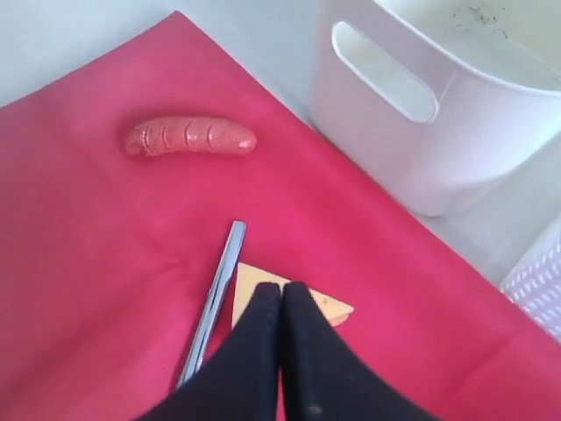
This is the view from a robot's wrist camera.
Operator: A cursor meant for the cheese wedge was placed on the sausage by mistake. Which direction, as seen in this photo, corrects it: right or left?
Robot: Right
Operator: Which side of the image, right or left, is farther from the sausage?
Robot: Right
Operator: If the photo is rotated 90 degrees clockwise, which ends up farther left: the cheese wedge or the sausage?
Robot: The cheese wedge
